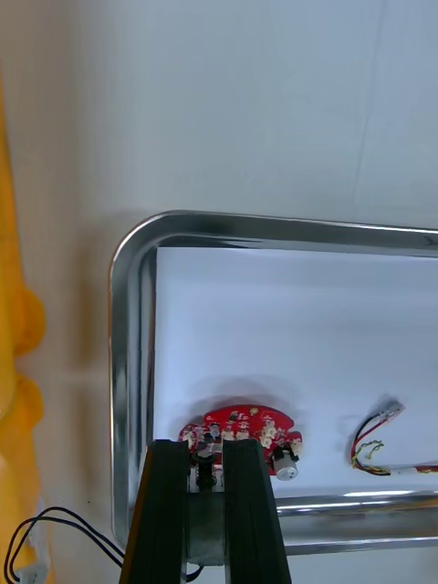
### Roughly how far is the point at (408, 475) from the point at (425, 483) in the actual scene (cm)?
2 cm

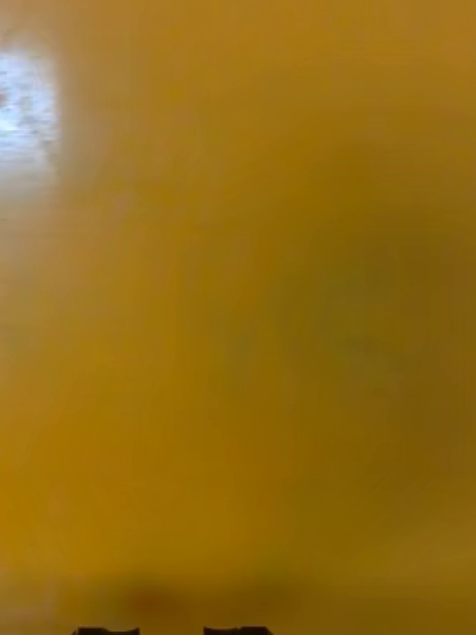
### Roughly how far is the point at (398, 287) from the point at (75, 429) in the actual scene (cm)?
6 cm

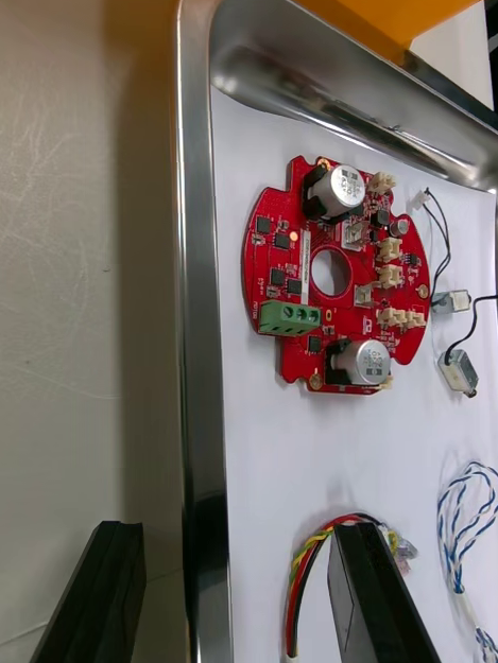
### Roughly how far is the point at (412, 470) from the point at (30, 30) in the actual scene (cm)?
22 cm

